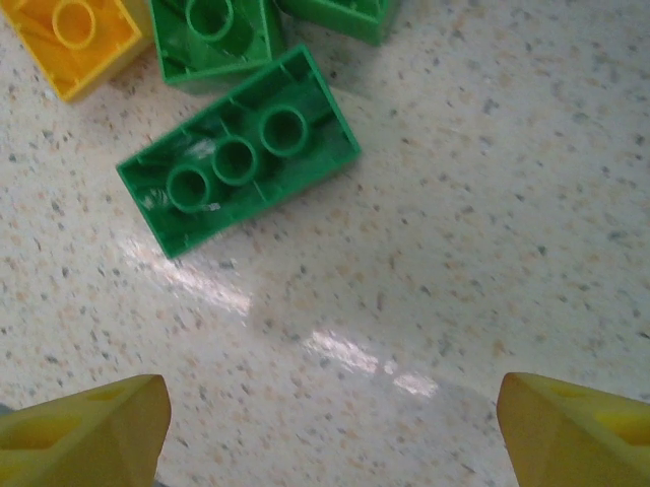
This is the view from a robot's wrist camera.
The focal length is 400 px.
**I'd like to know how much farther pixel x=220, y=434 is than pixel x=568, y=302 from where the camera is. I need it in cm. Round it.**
3cm

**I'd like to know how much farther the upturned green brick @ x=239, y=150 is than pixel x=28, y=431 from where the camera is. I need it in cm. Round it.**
4cm

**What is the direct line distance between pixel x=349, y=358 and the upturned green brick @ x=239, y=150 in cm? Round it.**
8cm

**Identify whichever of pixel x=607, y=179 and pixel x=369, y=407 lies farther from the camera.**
pixel x=369, y=407

